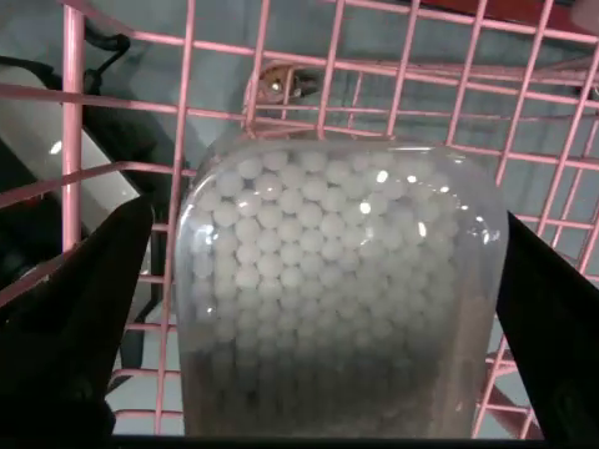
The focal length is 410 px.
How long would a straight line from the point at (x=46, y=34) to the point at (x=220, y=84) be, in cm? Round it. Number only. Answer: 32
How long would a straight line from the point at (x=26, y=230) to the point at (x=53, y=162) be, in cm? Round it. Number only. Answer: 14
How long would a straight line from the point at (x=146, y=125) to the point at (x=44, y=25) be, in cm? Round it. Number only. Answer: 25
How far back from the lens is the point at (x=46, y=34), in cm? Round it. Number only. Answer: 70
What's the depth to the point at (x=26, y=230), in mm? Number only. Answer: 610
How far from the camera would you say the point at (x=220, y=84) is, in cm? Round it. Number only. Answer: 73
